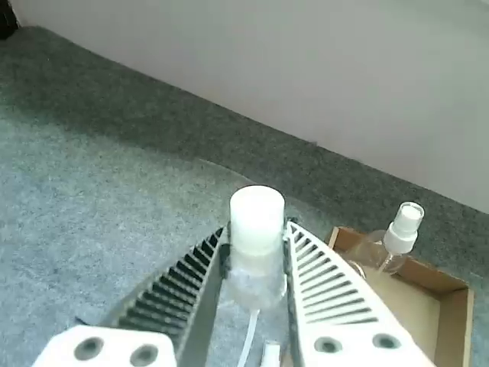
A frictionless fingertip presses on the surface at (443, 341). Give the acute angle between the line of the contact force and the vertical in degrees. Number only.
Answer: 85
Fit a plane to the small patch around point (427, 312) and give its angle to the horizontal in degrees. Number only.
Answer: 0
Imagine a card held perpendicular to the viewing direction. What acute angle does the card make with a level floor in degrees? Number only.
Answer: 30
